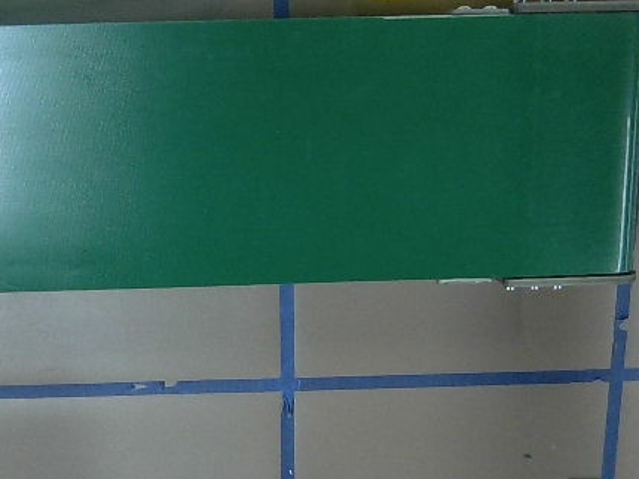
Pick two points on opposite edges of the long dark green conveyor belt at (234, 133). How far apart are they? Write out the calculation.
Actual span ≈ 14.7 cm
Opposite edges: (231, 20), (238, 282)
Apparent span = √((238 − 231)² + (282 − 20)²) = 262 px
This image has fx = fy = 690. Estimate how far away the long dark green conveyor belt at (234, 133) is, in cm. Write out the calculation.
Distance = focal length × actual span / apparent span = 690 × 14.7 / 262 = 38.7 cm
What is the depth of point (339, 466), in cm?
51.0
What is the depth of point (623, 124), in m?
0.394
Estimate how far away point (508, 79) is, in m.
0.387
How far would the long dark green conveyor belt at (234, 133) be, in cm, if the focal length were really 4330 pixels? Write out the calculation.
Distance = focal length × actual span / apparent span = 4330 × 14.7 / 262 = 242.9 cm
